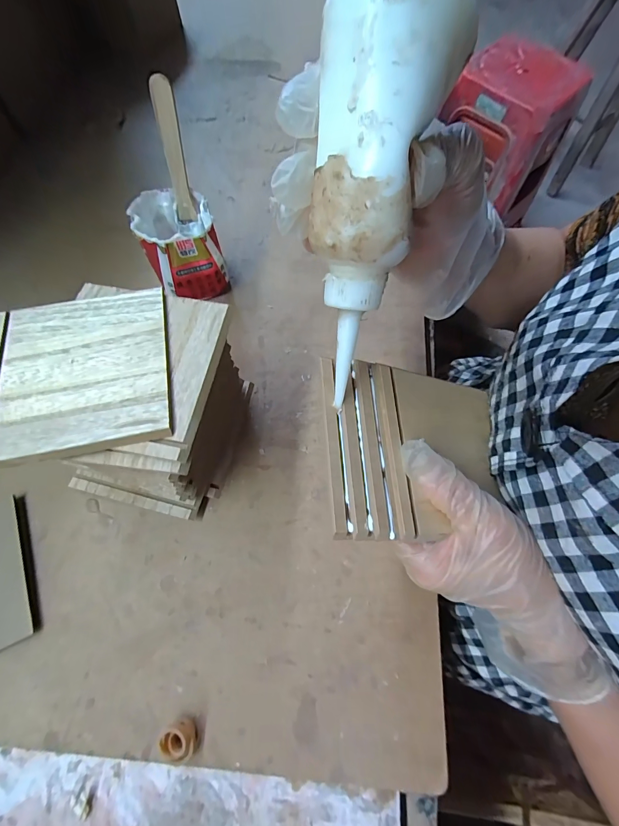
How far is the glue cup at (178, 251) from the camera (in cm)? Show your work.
Endpoints: (163, 189), (193, 298)
True size ≈ 10.9 cm
Apparent size = √((193 − 163)² + (298 − 189)²) = 113 px
Focal length ≈ 340 px
Distance from the camera = focal length × true size ÷ apparent size = 340 × 10.9 ÷ 113 = 32.8 cm
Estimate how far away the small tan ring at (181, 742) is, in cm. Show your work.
Endpoints: (180, 718), (180, 763)
True size ≈ 2.8 cm
Apparent size = 763 − 718 = 45 px
Distance from the camera = focal length × true size ÷ apparent size = 340 × 2.8 ÷ 45 = 21.2 cm
